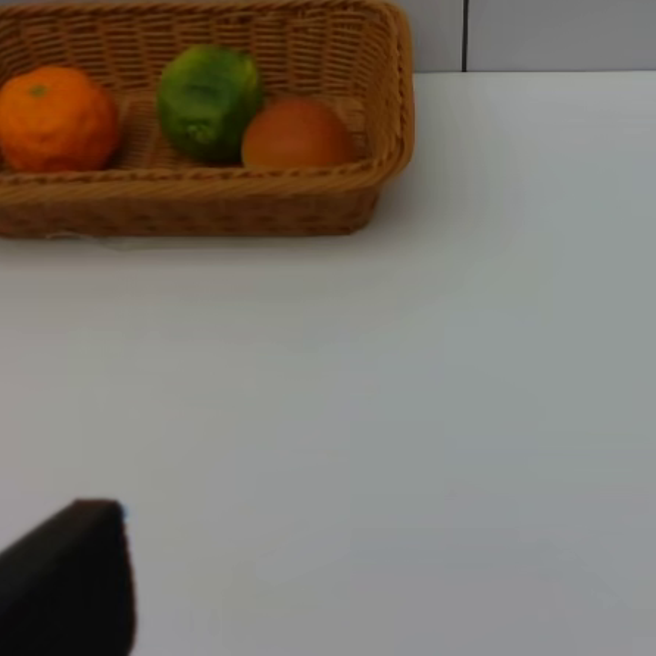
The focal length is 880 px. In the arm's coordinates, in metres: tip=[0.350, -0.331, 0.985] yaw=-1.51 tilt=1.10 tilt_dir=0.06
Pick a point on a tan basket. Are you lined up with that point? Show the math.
Tan basket: pixel (180, 203)
Where the gripper would land if lowered vertically: below the picture
Error right in the picture: about -0.156 m
Error up in the picture: about 0.328 m
Picture right, in the arm's axes = (cos(yaw), sin(yaw)) = (cos(-1.51), sin(-1.51)) = (0.061, -0.998)
Picture up, in the arm's axes = (-sin(yaw), cos(yaw)) = (0.998, 0.061)
Move = error right * picture right + error up * picture up = -0.156 * (0.061, -0.998) + 0.328 * (0.998, 0.061) = (0.318, 0.176) m
Target = tip + move = (0.350, -0.331) + (0.318, 0.176) = (0.668, -0.155) m
Length of the move = sqrt(0.318^2 + 0.176^2) = 0.363 m
Lined up (within 0.02 m)? 0.363 >= 0.02, so no
